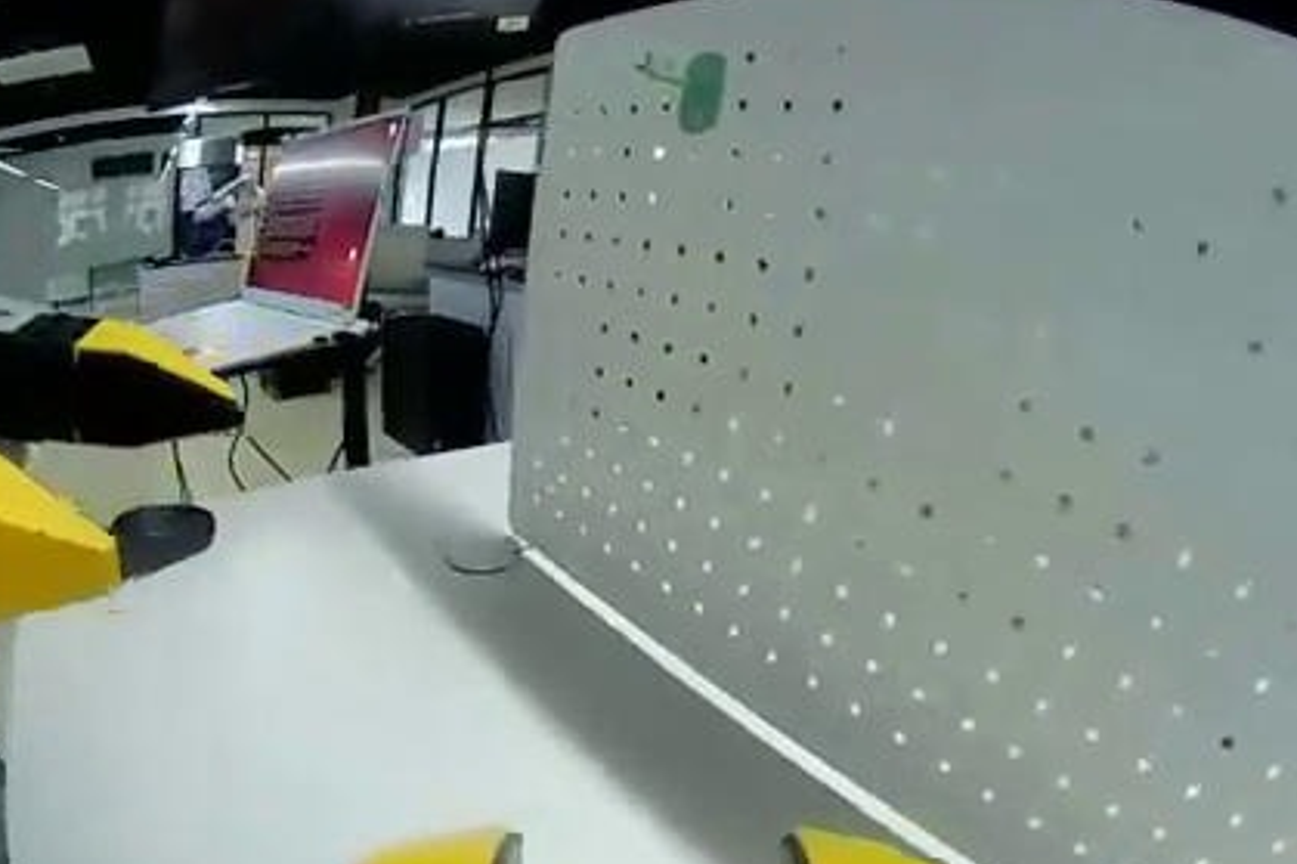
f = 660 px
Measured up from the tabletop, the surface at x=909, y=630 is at 4 inches.
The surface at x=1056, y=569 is 6 inches above the tabletop.
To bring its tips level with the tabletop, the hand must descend 5 inches.
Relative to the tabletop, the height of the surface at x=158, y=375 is 8 inches.
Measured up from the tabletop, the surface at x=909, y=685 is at 3 inches.
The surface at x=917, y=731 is 2 inches above the tabletop.
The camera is 9 inches above the tabletop.
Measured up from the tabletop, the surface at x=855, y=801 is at 0 inches.
